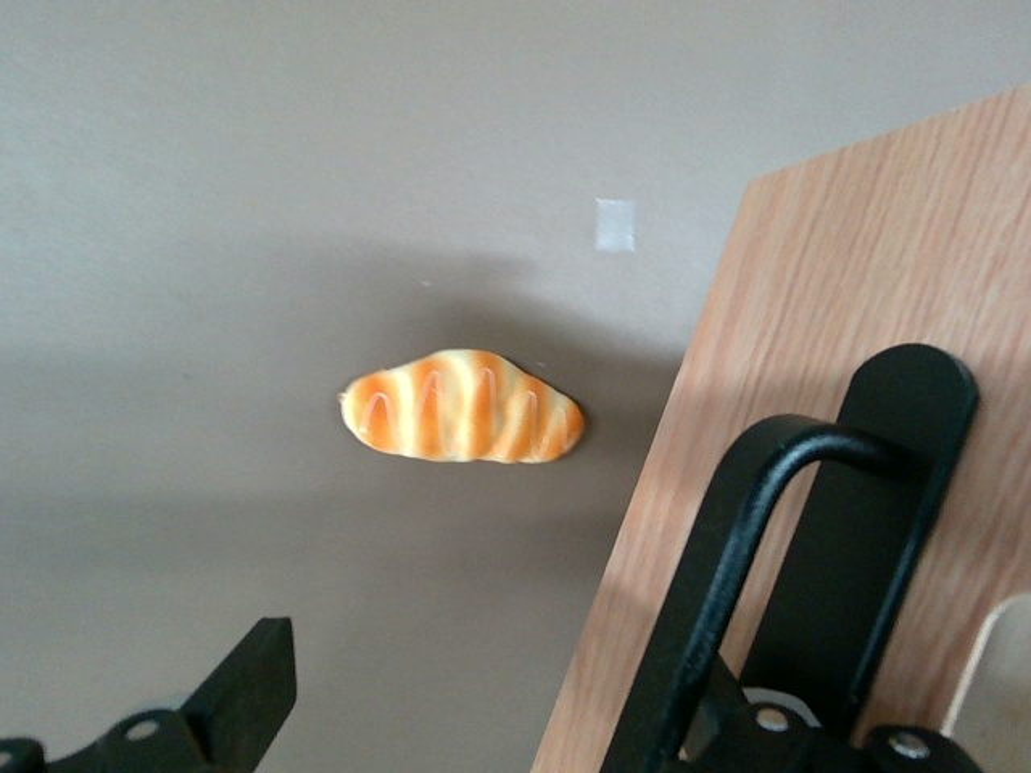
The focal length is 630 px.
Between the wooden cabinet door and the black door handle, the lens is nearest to the black door handle.
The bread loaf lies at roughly thirty-three centimetres from the camera.
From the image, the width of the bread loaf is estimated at six centimetres.
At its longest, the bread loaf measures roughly thirteen centimetres.
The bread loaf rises four centimetres from the work surface.
